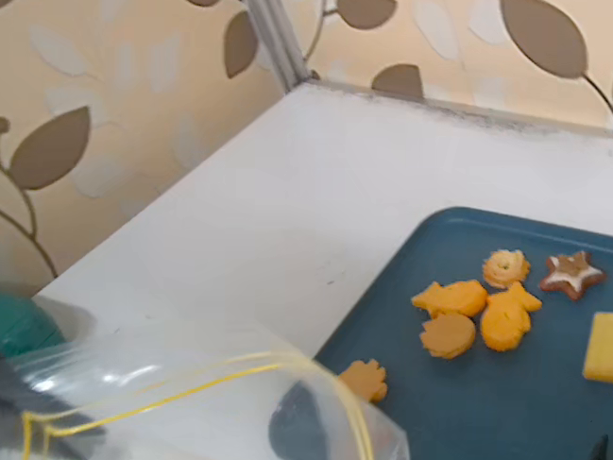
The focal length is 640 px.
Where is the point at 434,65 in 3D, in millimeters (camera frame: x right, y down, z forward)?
(156, -180, 746)

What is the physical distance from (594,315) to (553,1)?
30.7 centimetres

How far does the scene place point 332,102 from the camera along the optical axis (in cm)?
88.8

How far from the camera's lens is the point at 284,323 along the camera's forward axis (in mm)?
583

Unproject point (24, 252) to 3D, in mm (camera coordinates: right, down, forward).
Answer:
(-302, 27, 801)

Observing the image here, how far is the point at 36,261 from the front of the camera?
811 mm

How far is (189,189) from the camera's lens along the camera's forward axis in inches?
33.51

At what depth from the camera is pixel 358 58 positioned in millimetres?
820

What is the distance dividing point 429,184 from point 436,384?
10.03 inches

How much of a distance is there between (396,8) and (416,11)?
2.7cm

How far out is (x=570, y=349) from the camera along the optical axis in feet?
1.407

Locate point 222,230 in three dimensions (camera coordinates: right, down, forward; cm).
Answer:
(-8.4, 0.2, 74.8)

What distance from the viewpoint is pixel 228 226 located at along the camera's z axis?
0.748 m

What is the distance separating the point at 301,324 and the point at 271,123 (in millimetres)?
398

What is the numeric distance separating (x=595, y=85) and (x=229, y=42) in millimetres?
504

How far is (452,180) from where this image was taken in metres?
0.649

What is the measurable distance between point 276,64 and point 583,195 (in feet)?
1.741

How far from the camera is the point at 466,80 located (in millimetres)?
724
